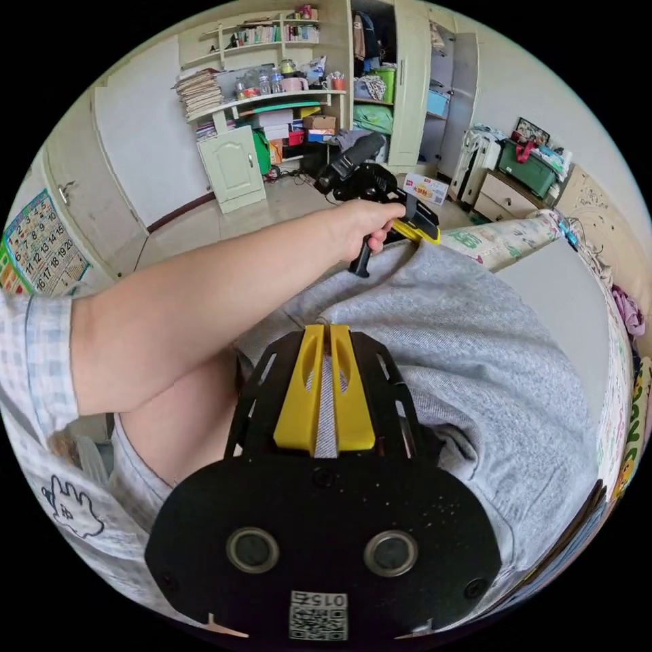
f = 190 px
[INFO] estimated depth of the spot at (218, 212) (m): 1.4
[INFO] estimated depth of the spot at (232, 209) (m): 1.4
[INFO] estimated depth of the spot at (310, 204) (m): 1.4
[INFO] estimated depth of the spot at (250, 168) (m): 1.2
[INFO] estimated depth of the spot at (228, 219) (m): 1.4
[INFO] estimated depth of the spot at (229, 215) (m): 1.4
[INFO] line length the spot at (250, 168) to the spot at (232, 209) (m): 0.4
